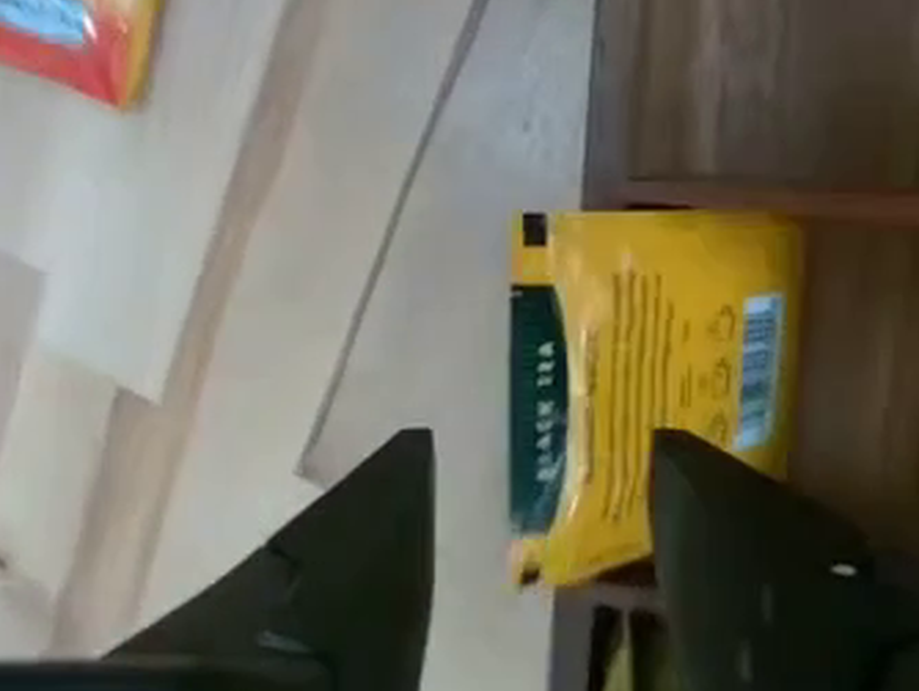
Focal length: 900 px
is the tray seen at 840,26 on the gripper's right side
Yes
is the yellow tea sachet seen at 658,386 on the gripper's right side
Yes
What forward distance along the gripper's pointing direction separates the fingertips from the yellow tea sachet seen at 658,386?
Approximately 54 mm
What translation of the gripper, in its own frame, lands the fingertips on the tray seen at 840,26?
Right 64 mm, up 50 mm, forward 96 mm
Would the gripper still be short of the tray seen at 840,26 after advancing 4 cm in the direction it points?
Yes
